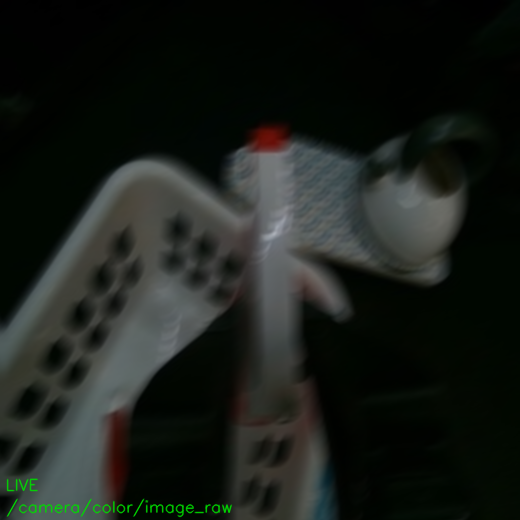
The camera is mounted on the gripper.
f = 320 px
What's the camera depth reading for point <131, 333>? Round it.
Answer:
The depth of point <131, 333> is 31 centimetres.
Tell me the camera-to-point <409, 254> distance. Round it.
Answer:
From the viewpoint of this photo, point <409, 254> is 35 centimetres away.
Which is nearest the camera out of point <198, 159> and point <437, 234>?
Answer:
Of point <198, 159> and point <437, 234>, the lower depth value goes to point <437, 234>.
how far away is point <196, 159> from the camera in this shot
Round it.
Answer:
The camera is separated from point <196, 159> by 40 centimetres.
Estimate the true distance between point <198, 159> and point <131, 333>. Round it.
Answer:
Taking depth into account, point <198, 159> and point <131, 333> are 18 centimetres apart.
